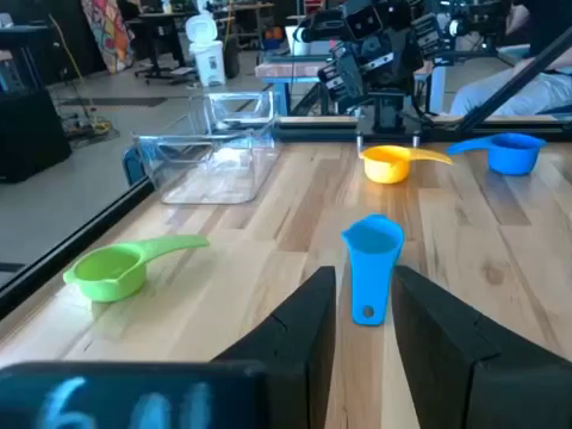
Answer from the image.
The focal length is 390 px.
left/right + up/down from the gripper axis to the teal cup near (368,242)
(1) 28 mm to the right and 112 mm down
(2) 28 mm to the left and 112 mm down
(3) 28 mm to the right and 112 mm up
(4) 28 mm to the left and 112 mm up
(1) 28 mm to the right and 112 mm down
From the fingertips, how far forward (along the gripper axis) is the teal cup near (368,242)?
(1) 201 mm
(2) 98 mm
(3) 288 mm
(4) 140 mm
(3) 288 mm
